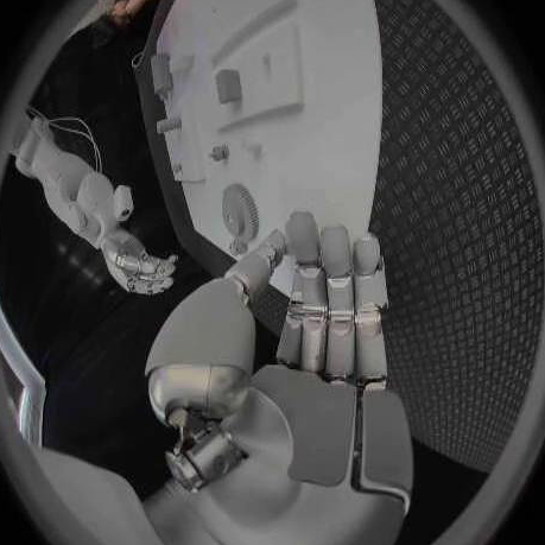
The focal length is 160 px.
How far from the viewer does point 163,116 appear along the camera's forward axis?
25.7 cm

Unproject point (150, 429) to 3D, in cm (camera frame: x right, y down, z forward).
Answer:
(-44.3, 45.3, 37.0)

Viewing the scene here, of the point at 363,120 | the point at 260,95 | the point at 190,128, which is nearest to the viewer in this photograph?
the point at 363,120

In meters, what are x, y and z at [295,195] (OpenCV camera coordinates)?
(0.020, -0.054, 0.135)

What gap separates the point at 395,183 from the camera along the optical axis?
0.254 feet

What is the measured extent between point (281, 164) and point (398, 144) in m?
0.091

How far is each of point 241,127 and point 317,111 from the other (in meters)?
0.083

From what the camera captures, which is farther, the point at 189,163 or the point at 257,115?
the point at 189,163

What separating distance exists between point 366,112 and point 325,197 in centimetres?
5.8

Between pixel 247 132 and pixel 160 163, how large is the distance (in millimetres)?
460

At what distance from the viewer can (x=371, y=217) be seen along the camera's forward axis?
0.100 m

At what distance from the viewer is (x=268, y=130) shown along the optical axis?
11.8 cm

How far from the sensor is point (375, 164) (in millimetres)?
80

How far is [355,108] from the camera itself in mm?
71

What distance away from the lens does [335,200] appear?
111mm

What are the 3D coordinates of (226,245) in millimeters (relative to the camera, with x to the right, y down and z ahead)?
(-83, -40, 283)

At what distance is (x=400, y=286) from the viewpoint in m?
0.101

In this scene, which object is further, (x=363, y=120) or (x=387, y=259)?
(x=387, y=259)

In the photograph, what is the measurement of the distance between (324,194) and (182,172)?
274 mm

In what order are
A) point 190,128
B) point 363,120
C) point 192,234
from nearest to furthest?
point 363,120
point 190,128
point 192,234

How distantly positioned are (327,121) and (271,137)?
52mm

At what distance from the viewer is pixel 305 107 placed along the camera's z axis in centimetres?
9.0
